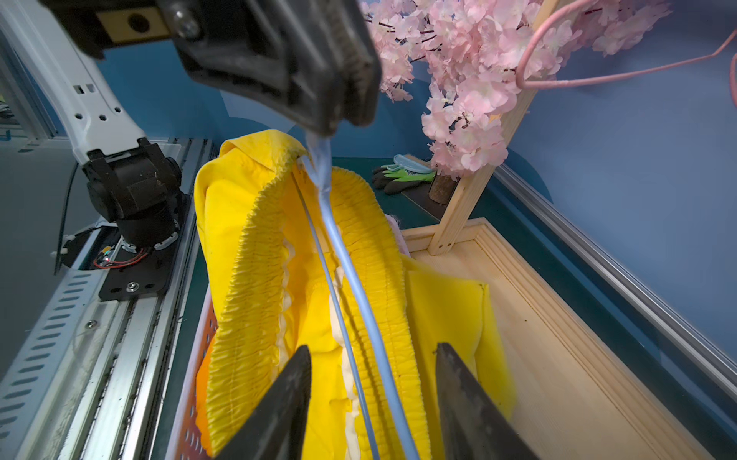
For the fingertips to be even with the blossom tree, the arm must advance 399 mm.
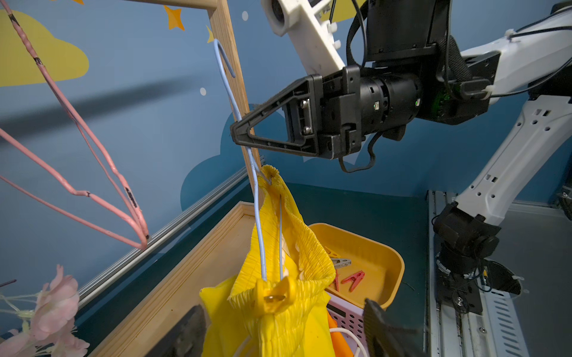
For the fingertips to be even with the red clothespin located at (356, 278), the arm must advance 268 mm.
